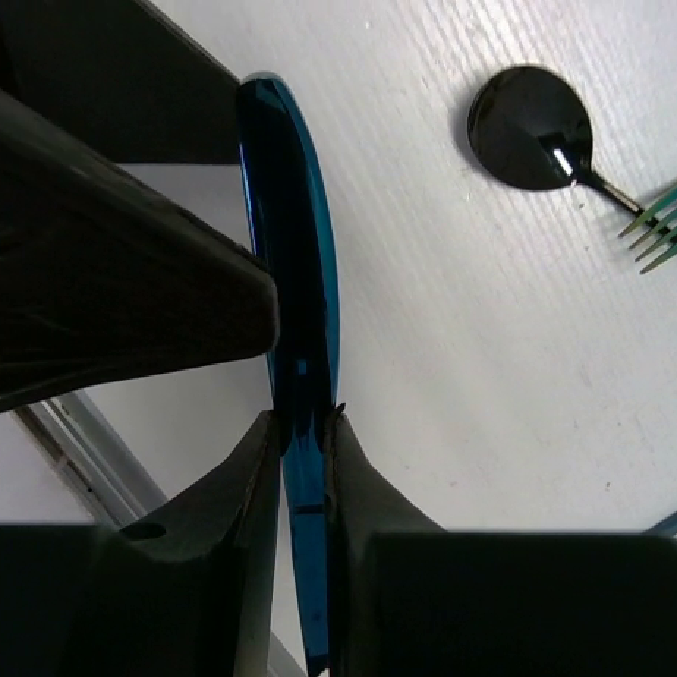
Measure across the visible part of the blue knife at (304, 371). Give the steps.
Actual size ≈ 1.7 cm
Opposite edges: (269, 376), (339, 367)
Size in the image = √((339 - 269)² + (376 - 367)²) = 71 px
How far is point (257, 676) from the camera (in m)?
0.081
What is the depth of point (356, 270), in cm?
24.3
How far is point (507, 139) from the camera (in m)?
0.200
